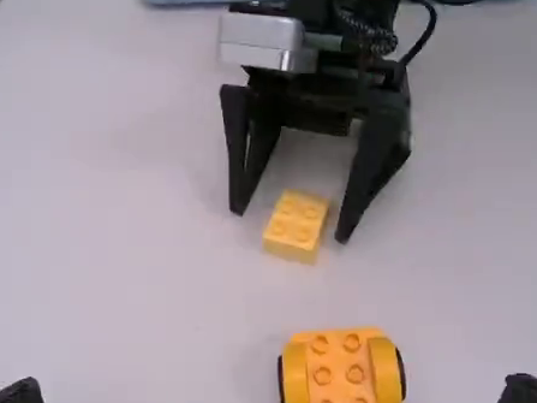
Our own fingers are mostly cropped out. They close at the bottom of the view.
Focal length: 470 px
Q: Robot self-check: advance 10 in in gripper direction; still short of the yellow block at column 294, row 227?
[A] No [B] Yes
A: A
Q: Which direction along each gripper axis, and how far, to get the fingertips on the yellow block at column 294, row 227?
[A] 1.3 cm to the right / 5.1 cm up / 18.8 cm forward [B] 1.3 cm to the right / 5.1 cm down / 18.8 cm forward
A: B
